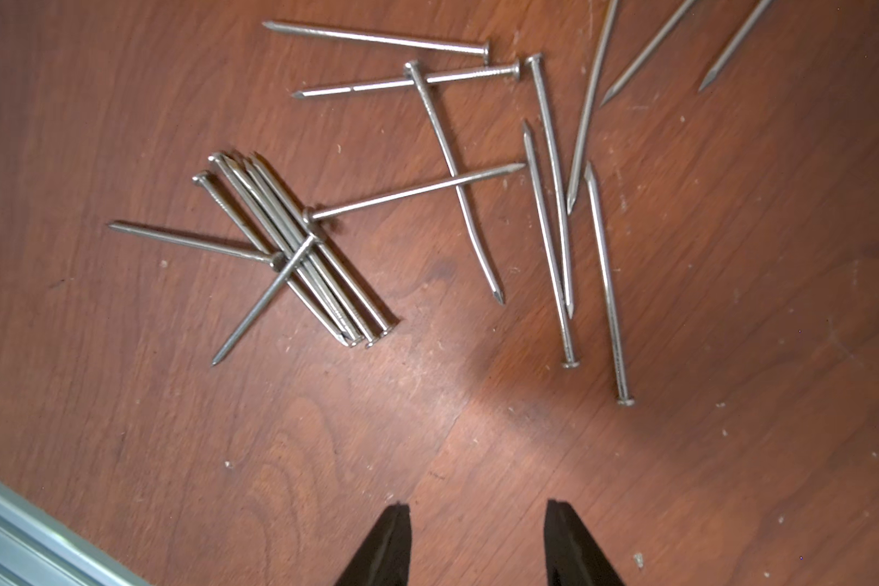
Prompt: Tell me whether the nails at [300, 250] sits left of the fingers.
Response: yep

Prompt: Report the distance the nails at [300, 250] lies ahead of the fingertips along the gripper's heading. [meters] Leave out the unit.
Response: 0.060

